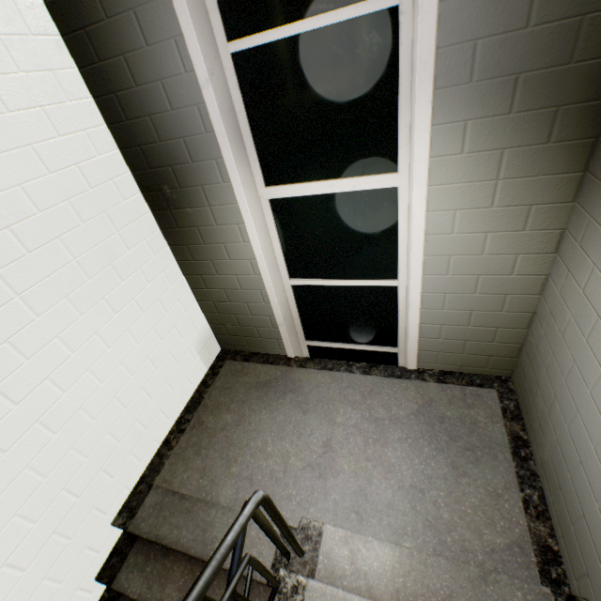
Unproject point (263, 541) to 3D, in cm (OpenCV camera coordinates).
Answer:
(-25, 165, 206)

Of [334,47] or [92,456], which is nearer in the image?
[334,47]

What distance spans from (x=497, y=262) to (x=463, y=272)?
0.21 m

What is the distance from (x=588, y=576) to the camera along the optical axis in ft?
4.84

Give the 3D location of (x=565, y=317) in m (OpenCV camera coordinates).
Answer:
(1.55, 0.10, 1.76)

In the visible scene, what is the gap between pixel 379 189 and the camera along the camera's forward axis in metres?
2.14

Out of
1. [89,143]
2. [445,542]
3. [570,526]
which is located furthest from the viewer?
[89,143]

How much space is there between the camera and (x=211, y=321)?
3373 millimetres

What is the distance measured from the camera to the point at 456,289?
226 centimetres

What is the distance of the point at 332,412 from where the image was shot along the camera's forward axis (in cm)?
271

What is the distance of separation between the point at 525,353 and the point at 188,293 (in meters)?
3.04

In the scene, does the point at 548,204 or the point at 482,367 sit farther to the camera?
the point at 482,367

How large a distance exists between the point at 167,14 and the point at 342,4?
0.97 meters

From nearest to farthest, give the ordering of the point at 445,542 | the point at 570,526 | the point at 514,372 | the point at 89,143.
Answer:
the point at 570,526 < the point at 445,542 < the point at 89,143 < the point at 514,372

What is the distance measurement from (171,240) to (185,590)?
267 cm

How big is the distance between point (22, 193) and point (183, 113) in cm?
108

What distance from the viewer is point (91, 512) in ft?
7.20

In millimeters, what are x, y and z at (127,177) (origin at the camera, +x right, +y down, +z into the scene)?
(-1379, -976, 2393)

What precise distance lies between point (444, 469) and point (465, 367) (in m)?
0.94

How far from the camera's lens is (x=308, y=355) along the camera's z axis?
3531mm

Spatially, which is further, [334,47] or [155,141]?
[155,141]

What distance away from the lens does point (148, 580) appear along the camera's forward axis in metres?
2.15

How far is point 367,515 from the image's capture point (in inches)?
81.2
